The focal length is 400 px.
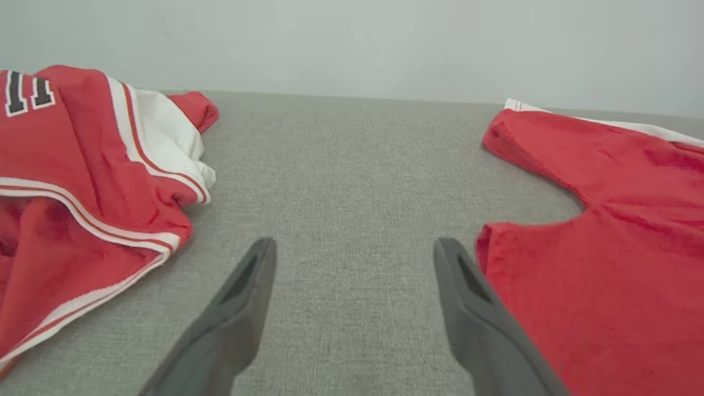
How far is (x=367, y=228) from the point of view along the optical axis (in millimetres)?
257

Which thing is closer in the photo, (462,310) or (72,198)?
(462,310)

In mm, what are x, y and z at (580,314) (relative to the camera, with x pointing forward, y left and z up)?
(215, -123, -63)

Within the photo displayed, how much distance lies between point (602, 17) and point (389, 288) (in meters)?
0.558

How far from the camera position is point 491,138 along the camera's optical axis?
34.2 cm

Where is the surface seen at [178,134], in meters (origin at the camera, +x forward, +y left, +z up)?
(0.301, 0.131, 0.048)

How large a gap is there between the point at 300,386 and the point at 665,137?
1.243ft

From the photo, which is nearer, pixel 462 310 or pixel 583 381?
pixel 462 310

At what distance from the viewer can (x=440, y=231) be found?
25.7 cm

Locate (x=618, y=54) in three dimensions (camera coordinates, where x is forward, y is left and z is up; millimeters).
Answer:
(587, -390, 211)

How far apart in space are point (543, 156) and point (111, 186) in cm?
31.8

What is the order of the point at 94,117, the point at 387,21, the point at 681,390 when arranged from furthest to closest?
the point at 387,21 > the point at 94,117 > the point at 681,390

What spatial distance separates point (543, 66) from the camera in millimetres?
599

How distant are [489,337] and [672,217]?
0.273 meters

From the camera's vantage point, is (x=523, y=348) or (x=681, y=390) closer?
(x=523, y=348)

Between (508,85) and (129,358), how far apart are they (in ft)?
1.970

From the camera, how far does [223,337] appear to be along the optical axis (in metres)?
0.076

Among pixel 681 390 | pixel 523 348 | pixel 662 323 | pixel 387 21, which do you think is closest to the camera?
pixel 523 348

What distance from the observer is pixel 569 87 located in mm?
617

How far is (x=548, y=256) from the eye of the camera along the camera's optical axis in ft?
0.794

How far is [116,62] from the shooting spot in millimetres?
588

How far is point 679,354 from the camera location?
0.202 m

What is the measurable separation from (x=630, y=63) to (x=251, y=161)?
59.2 centimetres
